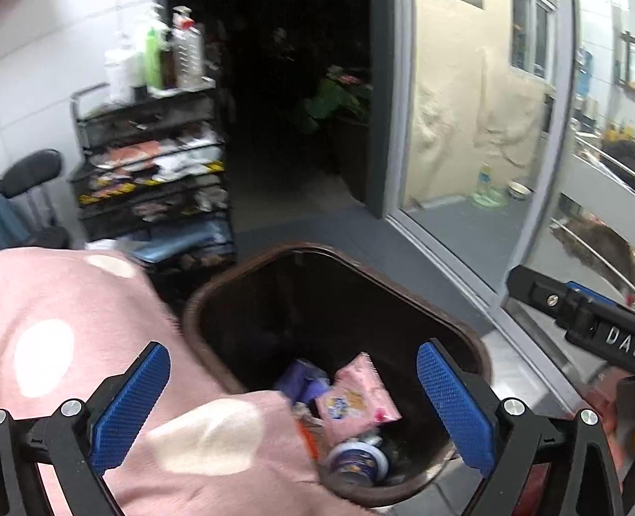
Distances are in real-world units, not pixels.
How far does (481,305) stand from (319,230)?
907 millimetres

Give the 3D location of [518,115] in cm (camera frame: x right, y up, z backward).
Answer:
(143.1, 98.5, -166.8)

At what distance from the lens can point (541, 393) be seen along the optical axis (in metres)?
0.82

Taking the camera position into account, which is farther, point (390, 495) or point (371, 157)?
point (371, 157)

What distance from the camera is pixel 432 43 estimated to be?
1.16 meters

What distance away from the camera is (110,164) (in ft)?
1.73

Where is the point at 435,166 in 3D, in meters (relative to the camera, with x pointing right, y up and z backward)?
(0.670, 0.510, -1.609)

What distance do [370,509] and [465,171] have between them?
194.5 cm

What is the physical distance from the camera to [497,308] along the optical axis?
42.11 inches

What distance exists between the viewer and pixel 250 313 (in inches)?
15.31

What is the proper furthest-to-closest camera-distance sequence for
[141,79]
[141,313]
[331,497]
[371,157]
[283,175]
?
1. [283,175]
2. [371,157]
3. [141,79]
4. [141,313]
5. [331,497]

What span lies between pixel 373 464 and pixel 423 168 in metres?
1.52

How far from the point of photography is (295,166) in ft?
8.11

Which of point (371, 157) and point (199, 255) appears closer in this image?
point (199, 255)

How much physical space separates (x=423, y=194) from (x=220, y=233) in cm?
130.3

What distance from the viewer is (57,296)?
0.711 ft

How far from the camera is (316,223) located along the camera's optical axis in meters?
1.71

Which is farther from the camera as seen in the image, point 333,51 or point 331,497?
point 333,51

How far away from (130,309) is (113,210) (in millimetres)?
385

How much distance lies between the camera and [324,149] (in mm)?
2523

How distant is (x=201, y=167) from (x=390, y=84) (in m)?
1.09

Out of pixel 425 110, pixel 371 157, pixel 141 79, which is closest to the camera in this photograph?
pixel 141 79

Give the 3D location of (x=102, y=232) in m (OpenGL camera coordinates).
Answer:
(-0.445, 0.053, -0.531)
